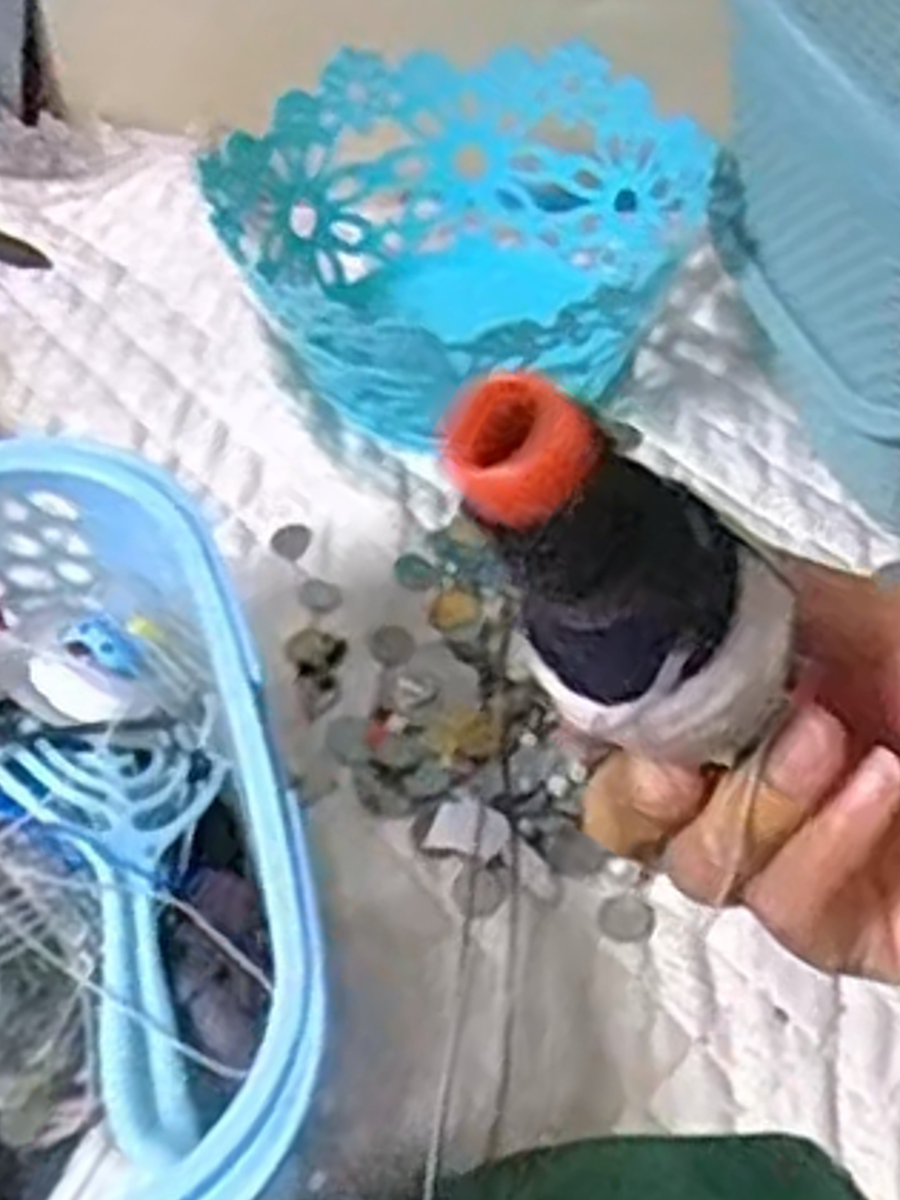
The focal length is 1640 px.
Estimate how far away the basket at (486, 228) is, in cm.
83.5
